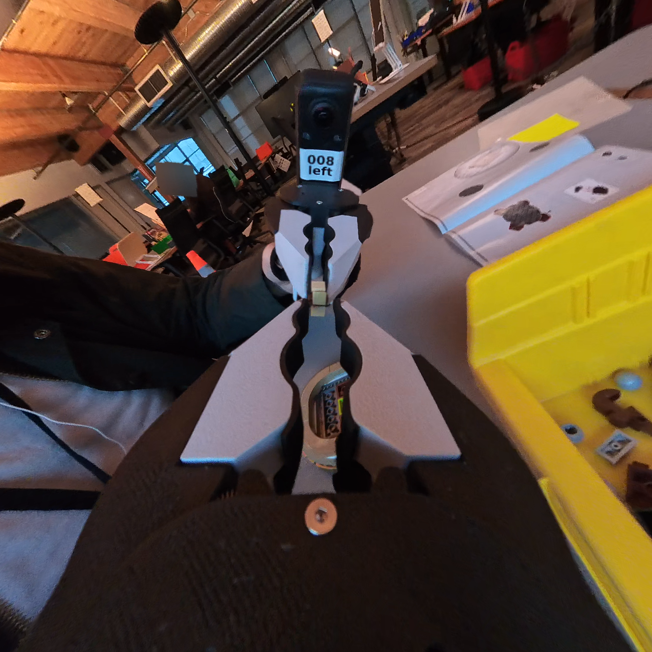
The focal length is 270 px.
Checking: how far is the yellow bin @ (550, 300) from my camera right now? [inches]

5.1 in

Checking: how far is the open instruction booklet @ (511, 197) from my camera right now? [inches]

12.7 in

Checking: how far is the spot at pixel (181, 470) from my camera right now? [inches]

2.4 in

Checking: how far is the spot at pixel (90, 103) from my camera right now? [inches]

193.9 in

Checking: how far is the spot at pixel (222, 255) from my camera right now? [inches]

110.7 in

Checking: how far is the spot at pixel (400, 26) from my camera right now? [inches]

192.8 in

